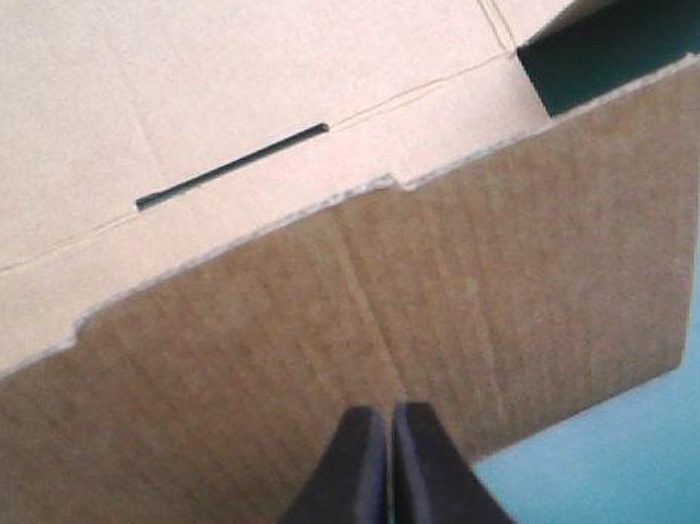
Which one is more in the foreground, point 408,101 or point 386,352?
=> point 386,352
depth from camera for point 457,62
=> around 0.227 metres
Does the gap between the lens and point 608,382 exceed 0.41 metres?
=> no
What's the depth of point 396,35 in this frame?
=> around 0.230 metres
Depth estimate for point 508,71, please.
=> around 0.226 metres
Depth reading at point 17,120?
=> around 0.229 metres
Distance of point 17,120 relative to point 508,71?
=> around 0.148 metres
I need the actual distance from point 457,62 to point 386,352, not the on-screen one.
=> around 0.113 metres
